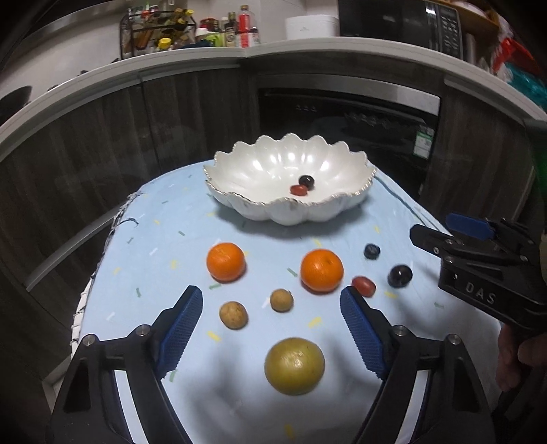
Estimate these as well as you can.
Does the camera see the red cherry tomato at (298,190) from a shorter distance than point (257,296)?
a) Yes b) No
b
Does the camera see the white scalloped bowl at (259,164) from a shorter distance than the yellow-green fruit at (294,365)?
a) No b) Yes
a
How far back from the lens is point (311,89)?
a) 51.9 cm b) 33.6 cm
a
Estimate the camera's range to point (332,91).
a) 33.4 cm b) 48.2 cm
b
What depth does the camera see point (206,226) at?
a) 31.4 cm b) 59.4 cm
a
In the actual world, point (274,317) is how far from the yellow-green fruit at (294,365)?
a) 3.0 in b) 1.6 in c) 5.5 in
a
